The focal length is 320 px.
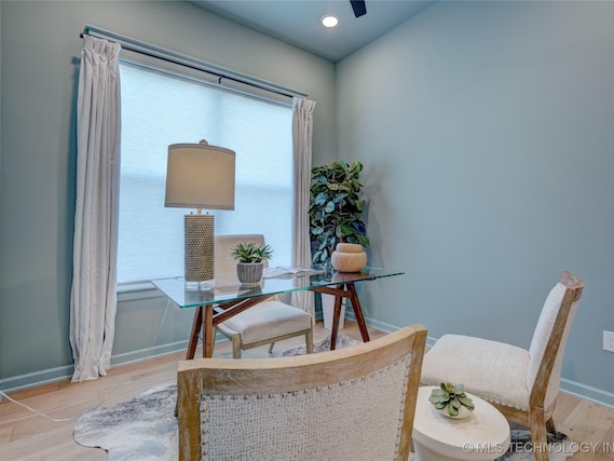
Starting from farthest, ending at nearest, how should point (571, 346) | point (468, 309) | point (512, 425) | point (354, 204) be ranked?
point (354, 204) → point (468, 309) → point (571, 346) → point (512, 425)

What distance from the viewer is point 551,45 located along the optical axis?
201 centimetres

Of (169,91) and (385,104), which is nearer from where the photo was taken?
(169,91)

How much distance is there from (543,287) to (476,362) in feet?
3.36

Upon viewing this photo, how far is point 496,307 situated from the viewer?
2.27m

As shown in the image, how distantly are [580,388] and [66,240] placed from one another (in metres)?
3.40

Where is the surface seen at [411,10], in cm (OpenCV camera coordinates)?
(92, -193, 276)

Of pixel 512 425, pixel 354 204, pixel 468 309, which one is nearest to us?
pixel 512 425

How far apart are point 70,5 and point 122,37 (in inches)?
12.9

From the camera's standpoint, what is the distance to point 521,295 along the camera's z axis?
2.15m

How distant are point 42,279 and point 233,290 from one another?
1.43 metres

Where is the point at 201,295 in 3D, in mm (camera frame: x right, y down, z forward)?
(-494, 303, 1504)

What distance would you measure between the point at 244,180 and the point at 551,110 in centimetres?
240

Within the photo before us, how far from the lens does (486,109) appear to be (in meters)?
2.34

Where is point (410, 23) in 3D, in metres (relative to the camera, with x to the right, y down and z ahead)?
(0.95, -1.88, 2.86)

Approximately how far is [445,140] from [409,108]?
1.67 ft

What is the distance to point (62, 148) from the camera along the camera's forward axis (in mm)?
2144

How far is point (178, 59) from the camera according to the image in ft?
8.27

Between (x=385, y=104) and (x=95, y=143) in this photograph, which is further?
(x=385, y=104)

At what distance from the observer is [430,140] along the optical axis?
271cm

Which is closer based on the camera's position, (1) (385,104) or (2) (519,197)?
(2) (519,197)

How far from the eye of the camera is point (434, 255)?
2.67 metres

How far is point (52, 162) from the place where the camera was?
6.93ft
